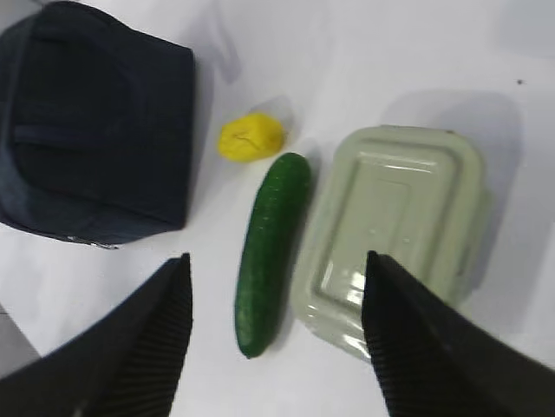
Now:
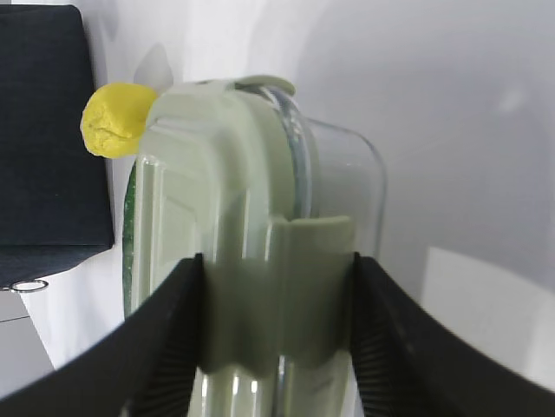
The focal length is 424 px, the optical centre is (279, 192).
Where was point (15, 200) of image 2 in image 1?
[139, 173]
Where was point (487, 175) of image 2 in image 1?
[518, 199]
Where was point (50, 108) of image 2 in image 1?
[171, 116]
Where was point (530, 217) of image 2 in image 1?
[537, 218]
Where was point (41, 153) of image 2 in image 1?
[161, 145]
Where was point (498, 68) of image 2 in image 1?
[529, 154]
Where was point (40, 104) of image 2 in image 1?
[166, 111]
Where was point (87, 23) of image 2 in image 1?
[198, 64]
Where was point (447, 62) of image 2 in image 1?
[504, 147]
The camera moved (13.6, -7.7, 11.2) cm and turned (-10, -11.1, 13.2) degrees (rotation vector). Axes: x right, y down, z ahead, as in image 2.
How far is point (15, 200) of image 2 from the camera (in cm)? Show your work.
In image 1: (139, 173)
Lens distortion: small
With the camera's turn undone = (139, 173) rotated by (10, 11.1, -13.2) degrees = (215, 123)
Disparity in x = 215 - 15 = 200 px
Pixels from centre = 215 - 279 = -64 px
Depth = (focal length × move right - pixels from centre × move ahead) / disparity = (424 × 13.6 - (-64) × 11.2) / 200 = (5766.4 - (-716.8)) / 200 = 6483.2 / 200 = 32.4 cm
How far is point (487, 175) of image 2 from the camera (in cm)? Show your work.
In image 1: (518, 199)
Lens distortion: small
With the camera's turn undone = (518, 199) rotated by (10, 11.1, -13.2) degrees = (634, 45)
Disparity in x = 634 - 487 = 147 px
Pixels from centre = 634 - 279 = 355 px
Depth = (focal length × move right - pixels from centre × move ahead) / disparity = (424 × 13.6 - 355 × 11.2) / 147 = (5766.4 - 3976) / 147 = 1790.4 / 147 = 12.2 cm
